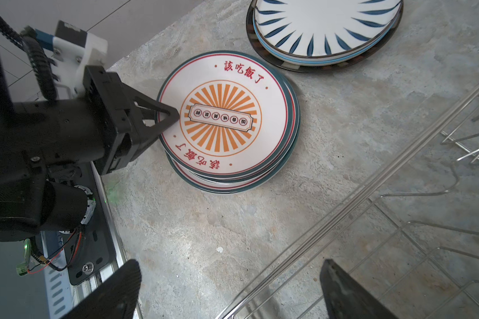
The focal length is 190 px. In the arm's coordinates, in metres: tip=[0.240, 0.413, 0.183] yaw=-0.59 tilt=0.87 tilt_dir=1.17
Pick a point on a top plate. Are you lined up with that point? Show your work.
Top plate: pixel (226, 143)
Going straight down, the gripper lands at: (255, 252)
Offset right in the image ≈ -0.032 m
Offset up in the image ≈ 0.132 m
Image right, in the arm's axes = (cos(yaw), sin(yaw)) = (cos(-0.59), sin(-0.59)) = (0.831, -0.556)
Image up, in the arm's axes = (-sin(yaw), cos(yaw)) = (0.556, 0.831)
Move = offset right · image right + offset up · image up = -0.032 · (0.831, -0.556) + 0.132 · (0.556, 0.831) = (0.047, 0.127) m
Goal = tip + move = (0.240, 0.413) + (0.047, 0.127) = (0.287, 0.540) m
Distance to move = √(0.047² + 0.127²) = 0.135 m
Lined up (within 0.02 m)? 0.135 ≥ 0.02, so no
